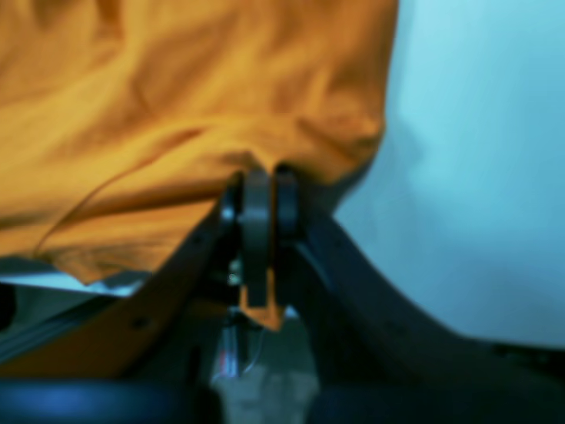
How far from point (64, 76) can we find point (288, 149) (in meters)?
0.118

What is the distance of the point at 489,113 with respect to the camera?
134 mm

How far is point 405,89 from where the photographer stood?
13.9 centimetres

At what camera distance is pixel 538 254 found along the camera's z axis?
0.140 meters

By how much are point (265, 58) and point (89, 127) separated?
0.086 meters

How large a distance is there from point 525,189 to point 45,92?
22.3cm

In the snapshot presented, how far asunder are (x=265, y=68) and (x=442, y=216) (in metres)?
0.099

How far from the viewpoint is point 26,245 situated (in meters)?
0.155

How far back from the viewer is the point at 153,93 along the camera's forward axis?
0.457ft

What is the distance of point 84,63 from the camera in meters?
0.147

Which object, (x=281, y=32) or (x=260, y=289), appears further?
(x=281, y=32)

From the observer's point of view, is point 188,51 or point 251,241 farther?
point 188,51

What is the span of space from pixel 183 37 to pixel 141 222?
0.083 m

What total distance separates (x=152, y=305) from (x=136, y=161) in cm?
9.8

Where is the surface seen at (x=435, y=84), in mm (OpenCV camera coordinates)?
(63, -52, 136)

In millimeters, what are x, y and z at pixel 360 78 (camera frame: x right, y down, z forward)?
(32, -55, 134)

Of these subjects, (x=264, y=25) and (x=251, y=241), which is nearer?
(x=251, y=241)

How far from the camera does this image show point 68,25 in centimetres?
15.0

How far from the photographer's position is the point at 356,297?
6.4 centimetres

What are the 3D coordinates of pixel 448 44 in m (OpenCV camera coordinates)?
(0.066, -0.067, 0.132)

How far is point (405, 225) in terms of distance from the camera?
0.149 m
